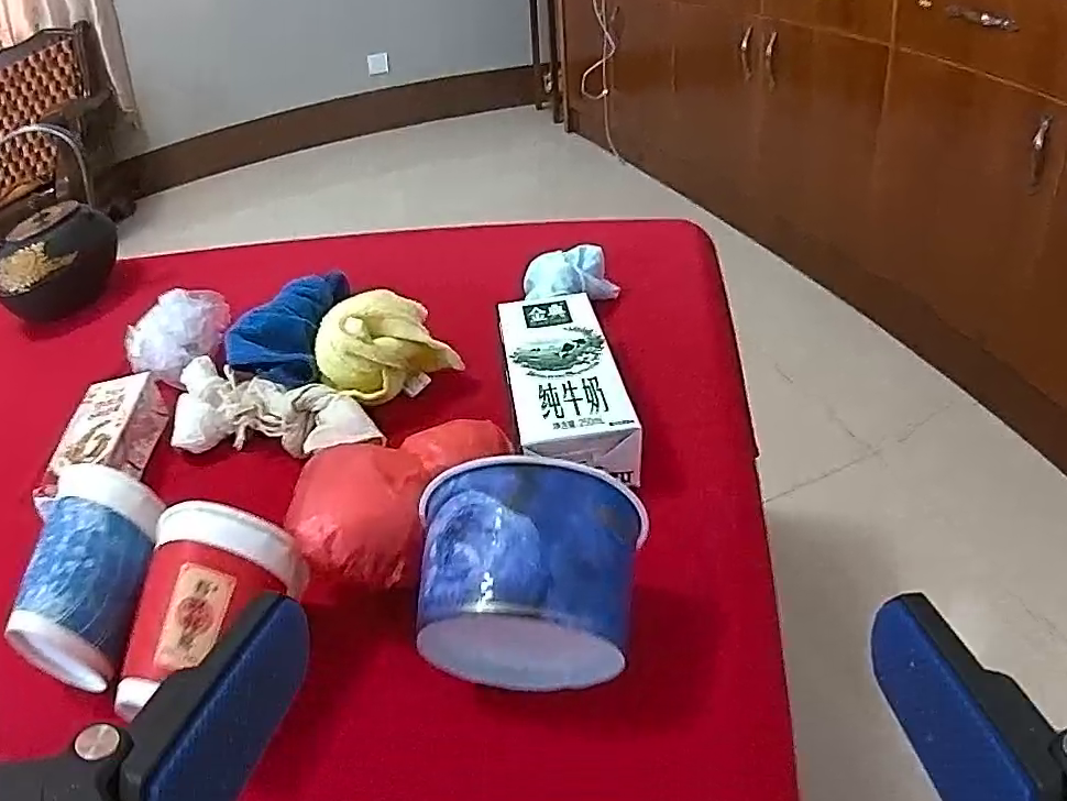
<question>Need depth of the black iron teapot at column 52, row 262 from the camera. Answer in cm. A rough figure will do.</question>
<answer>47</answer>
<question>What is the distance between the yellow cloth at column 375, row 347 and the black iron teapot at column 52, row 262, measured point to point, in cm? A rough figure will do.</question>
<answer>42</answer>
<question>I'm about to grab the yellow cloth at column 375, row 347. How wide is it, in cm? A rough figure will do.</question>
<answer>6</answer>
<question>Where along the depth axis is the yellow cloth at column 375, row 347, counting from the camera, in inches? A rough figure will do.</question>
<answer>14</answer>
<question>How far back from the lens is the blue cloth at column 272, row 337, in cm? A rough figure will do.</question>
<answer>38</answer>
